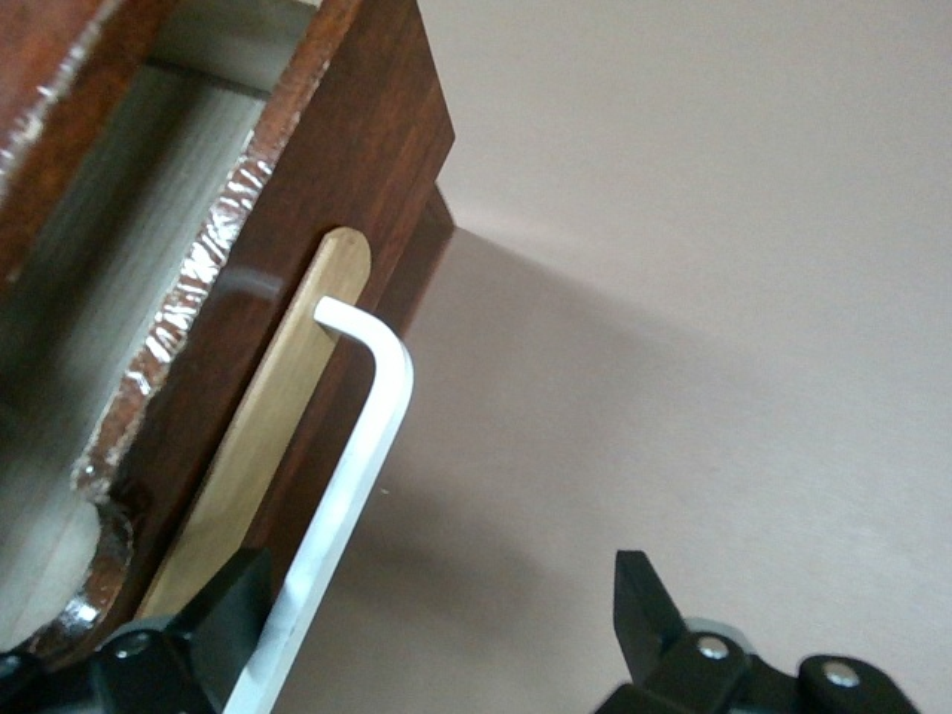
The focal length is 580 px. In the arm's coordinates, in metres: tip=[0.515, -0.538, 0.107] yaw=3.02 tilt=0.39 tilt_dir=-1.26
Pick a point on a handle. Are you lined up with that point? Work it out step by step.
Handle: pixel (350, 491)
Where the gripper would land: (504, 555)
Offset right in the image ≈ -0.015 m
Offset up in the image ≈ 0.023 m
Image right, in the arm's axes = (cos(yaw), sin(yaw)) = (cos(3.02), sin(3.02)) = (-0.993, 0.121)
Image up, in the arm's axes = (-sin(yaw), cos(yaw)) = (-0.121, -0.993)
Move = offset right × image right + offset up × image up = -0.015 × (-0.993, 0.121) + 0.023 × (-0.121, -0.993) = (0.012, -0.025) m
New position = tip + move = (0.515, -0.538) + (0.012, -0.025) = (0.527, -0.563) m
Length of the move = √(0.012² + (-0.025)²) = 0.028 m
Lined up (within 0.02 m)? 0.028 ≥ 0.02, so no
